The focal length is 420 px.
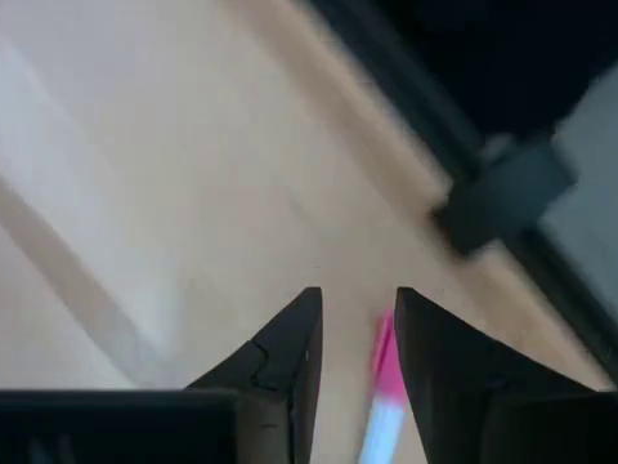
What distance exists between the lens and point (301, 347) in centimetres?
7.1

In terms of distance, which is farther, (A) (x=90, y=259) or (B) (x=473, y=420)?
(A) (x=90, y=259)

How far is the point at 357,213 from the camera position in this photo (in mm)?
168

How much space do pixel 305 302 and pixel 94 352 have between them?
106 mm

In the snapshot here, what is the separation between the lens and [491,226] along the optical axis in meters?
0.168

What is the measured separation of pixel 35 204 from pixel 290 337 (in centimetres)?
13.6

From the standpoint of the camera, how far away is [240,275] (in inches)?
6.44

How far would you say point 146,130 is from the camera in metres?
0.166

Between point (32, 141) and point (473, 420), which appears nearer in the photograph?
point (473, 420)

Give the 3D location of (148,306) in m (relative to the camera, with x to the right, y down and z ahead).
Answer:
(-0.061, 0.028, 0.161)

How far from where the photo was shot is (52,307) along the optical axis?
15.9cm

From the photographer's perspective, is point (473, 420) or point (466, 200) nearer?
point (473, 420)

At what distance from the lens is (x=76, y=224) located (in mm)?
162

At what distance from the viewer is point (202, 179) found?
16.6cm

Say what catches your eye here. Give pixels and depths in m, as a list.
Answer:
- pink cap (384, 351): 0.163 m
- black frame rail (475, 154): 0.174 m
- white barrel (377, 436): 0.160 m
- marker (380, 395): 0.162 m

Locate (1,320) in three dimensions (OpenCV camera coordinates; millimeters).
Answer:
(-115, 33, 158)

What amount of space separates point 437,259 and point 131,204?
0.402 ft
